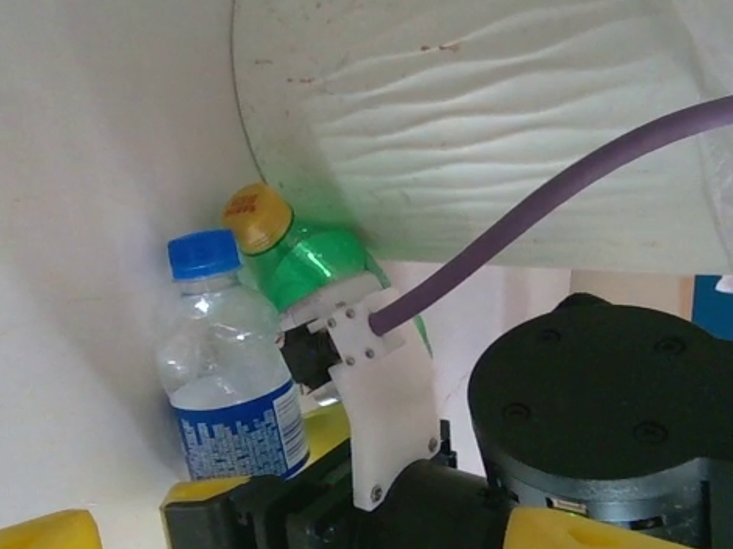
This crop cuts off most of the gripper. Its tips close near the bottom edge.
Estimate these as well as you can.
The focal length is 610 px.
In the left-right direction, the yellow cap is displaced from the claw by 0.7in to the left.
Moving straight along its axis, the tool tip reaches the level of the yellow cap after 8.0in.
